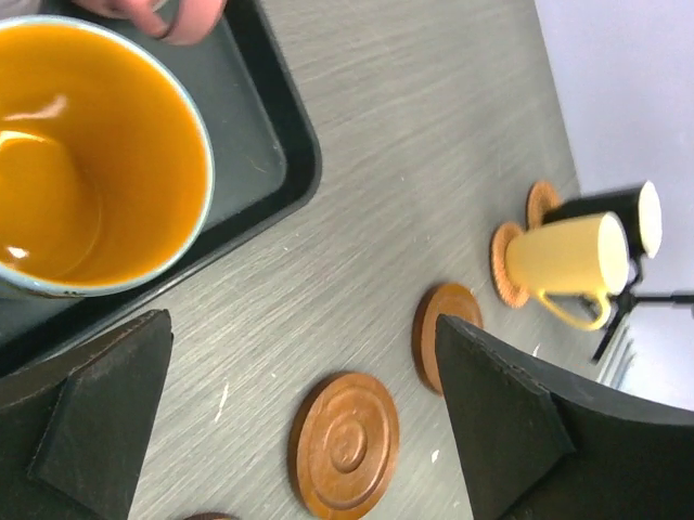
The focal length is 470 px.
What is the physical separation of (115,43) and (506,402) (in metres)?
0.15

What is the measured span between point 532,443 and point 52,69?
0.18 metres

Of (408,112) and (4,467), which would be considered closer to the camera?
(4,467)

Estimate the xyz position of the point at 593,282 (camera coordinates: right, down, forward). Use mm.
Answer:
(244, 22, 486)

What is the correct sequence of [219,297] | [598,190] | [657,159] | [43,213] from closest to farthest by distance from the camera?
[43,213] < [219,297] < [657,159] < [598,190]

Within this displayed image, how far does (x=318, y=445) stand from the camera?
1.088 ft

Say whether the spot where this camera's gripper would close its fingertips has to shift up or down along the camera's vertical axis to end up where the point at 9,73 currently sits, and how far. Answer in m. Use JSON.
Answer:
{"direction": "up", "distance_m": 0.083}

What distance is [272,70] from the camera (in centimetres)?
31.5

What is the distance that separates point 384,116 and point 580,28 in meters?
0.45

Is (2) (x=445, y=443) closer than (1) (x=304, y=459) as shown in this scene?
No

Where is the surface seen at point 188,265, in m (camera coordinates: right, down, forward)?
(-0.090, 0.003, 0.259)

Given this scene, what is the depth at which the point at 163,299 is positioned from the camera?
26.2 cm

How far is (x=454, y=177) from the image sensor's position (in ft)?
1.65

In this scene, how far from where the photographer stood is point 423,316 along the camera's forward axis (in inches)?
17.08

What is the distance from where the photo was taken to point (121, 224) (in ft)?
0.66

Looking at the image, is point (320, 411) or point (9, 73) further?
point (320, 411)

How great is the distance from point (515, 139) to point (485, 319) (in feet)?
0.80

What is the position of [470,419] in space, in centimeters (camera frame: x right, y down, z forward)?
(3.0, 4.0, 11.9)

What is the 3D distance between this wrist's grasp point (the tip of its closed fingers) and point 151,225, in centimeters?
8.0

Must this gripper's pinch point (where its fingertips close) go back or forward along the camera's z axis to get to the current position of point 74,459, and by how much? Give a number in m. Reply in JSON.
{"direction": "back", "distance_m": 0.064}

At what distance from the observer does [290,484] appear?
32.2 centimetres

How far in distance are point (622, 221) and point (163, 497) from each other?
54.3 cm

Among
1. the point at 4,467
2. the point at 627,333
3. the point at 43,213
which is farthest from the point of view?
the point at 627,333

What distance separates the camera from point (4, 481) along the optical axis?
64 millimetres

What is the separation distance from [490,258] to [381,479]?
0.909 feet

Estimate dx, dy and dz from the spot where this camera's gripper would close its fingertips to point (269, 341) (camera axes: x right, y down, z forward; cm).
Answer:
(-3.9, 3.7, 16.9)

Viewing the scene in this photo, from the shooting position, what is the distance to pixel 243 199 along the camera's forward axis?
12.12 inches
